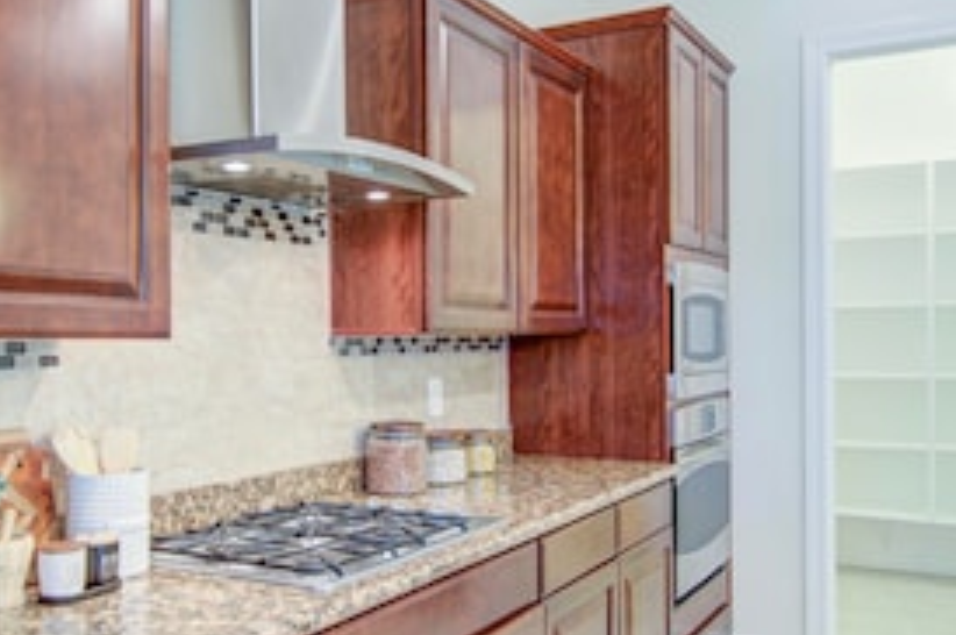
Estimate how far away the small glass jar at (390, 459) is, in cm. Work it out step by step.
Opposite edges: (394, 420), (394, 497)
True size: about 20.7 cm
Size in the image = 497 - 420 = 77 px
Focal length: about 1010 px
Distance = focal length * true size / size in the image = 1010 * 20.7 / 77 = 271.5 cm
